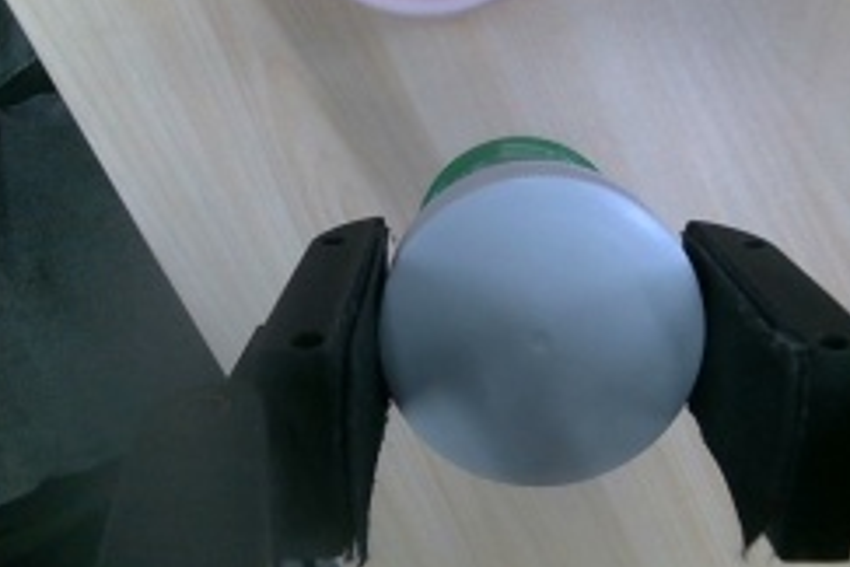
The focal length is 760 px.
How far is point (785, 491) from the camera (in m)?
0.075
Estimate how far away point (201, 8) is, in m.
0.256
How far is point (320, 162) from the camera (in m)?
0.268
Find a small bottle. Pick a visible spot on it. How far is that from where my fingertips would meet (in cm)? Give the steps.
Where the fingertips would meet: pixel (527, 278), depth ≈ 11.2 cm
Small bottle: pixel (543, 313), depth ≈ 8.8 cm
Forward = object depth - fingertip depth = 8.8 - 11.2 = -2.4 cm
Right of the fingertips ≈ 0.0 cm
Down from the fingertips ≈ 0.3 cm
Straight-line distance = √(forward² + right² + down²) = √((-2.4)² + 0.0² + 0.3²) = 2.4 cm
